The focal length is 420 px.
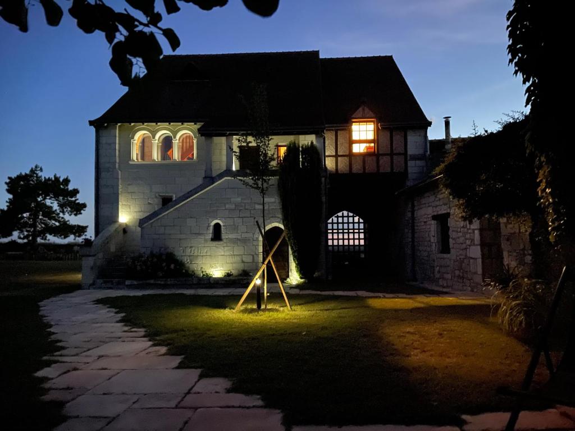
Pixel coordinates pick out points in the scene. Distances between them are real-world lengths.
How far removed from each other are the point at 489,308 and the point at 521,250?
2.21 m

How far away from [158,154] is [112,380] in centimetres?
1388

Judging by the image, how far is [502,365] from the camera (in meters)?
4.09

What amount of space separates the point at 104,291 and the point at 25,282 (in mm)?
5068

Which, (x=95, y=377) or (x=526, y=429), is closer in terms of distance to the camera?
(x=526, y=429)

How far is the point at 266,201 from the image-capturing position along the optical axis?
1388 centimetres

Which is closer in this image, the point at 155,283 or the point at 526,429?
the point at 526,429

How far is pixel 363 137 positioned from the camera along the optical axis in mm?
16156

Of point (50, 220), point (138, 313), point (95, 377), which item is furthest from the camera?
point (50, 220)

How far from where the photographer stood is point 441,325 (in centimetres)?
595

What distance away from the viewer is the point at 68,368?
4.38 meters

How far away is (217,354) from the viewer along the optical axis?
4.74 meters

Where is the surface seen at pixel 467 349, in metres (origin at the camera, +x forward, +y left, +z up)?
(4.64, -2.01, -1.50)

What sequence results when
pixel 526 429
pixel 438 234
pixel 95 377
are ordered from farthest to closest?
pixel 438 234 → pixel 95 377 → pixel 526 429

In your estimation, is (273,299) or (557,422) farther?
(273,299)

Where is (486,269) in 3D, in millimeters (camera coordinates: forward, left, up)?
(9930, -4751, -1280)

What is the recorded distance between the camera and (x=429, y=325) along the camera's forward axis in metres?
5.98

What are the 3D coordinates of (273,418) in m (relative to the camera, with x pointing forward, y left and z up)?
(2.94, 0.10, -1.44)

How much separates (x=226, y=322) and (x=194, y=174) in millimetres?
10790

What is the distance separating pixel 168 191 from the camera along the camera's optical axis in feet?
54.3

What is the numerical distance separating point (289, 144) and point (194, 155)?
17.2ft

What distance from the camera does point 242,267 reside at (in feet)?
44.6

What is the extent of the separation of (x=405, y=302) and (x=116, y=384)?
20.5 ft
